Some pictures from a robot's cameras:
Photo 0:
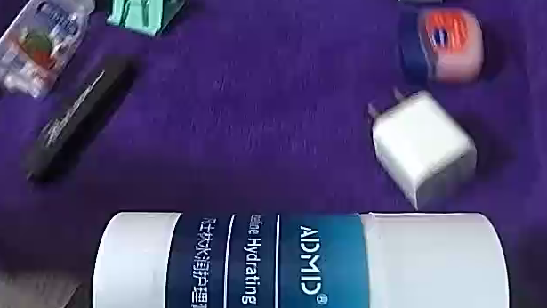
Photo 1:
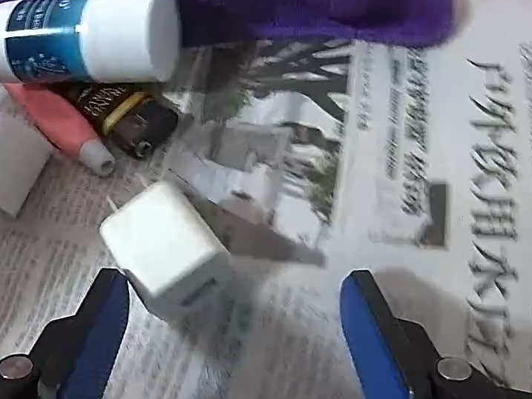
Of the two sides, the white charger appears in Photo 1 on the left.
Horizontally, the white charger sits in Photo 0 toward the right.
